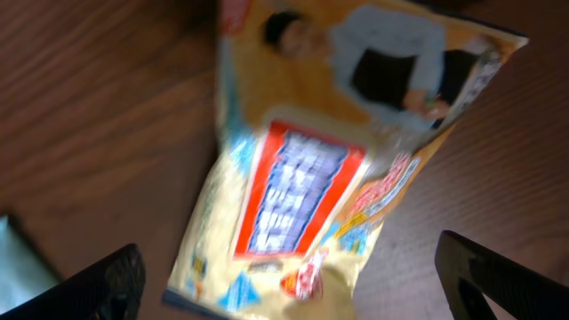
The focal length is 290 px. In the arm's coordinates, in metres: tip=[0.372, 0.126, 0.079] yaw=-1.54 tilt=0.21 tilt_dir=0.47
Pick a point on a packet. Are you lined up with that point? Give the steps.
Packet: pixel (336, 108)
Spot straight below the gripper: (295, 178)
Error right in the image ≈ 0.019 m
Error up in the image ≈ 0.048 m
Image right, in the arm's axes = (cos(yaw), sin(yaw)) = (cos(-1.54), sin(-1.54)) = (0.031, -1.000)
Image up, in the arm's axes = (-sin(yaw), cos(yaw)) = (1.000, 0.031)
Move = error right × image right + error up × image up = 0.019 × (0.031, -1.000) + 0.048 × (1.000, 0.031) = (0.049, -0.018) m
Goal = tip + move = (0.372, 0.126) + (0.049, -0.018) = (0.421, 0.108) m
Length of the move = √(0.049² + (-0.018)²) = 0.052 m
Lined up (within 0.02 m)? 0.052 ≥ 0.02, so no
